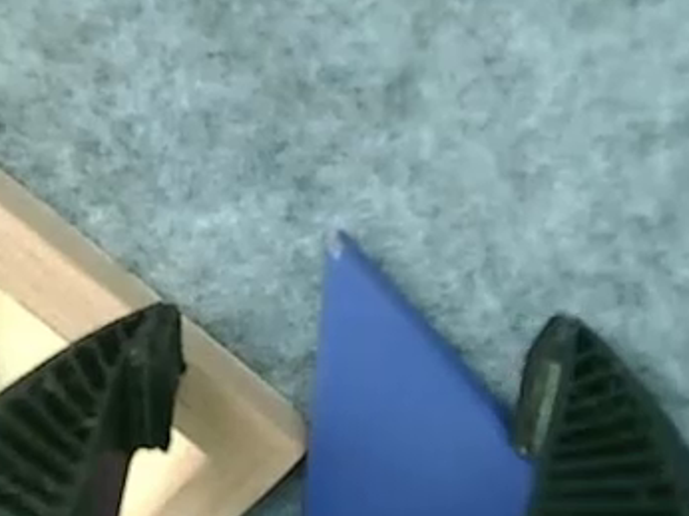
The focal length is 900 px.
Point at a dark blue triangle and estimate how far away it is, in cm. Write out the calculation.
Location: (417, 491)
Endpoints: (312, 434), (511, 449)
Apparent span = √((511 − 312)² + (449 − 434)²) = 200 px
Real span ≈ 2.5 cm
Distance = focal length × real span / apparent span = 900 × 2.5 / 200 = 11.2 cm
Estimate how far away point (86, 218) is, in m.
0.116
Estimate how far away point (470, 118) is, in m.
0.105
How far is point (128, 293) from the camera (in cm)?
11.6
